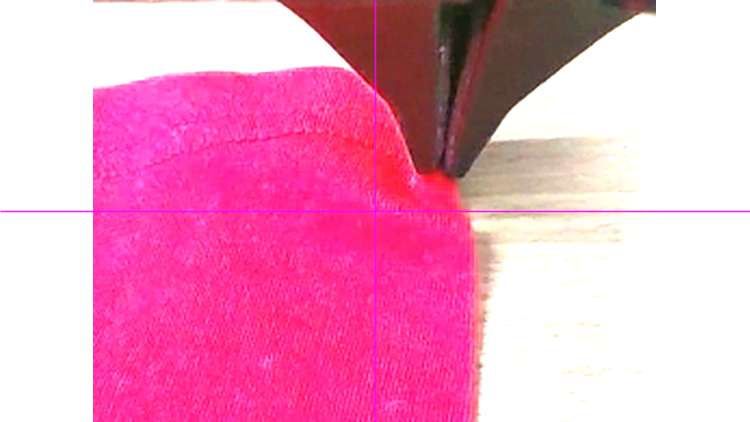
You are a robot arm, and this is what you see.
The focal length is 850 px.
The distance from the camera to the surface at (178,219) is 150 mm.
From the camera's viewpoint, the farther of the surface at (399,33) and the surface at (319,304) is the surface at (319,304).
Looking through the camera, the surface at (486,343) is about 129 mm away.
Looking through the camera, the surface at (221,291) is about 139 mm away.
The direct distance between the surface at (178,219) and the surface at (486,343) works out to 59 mm.
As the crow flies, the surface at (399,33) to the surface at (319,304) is 60 mm.
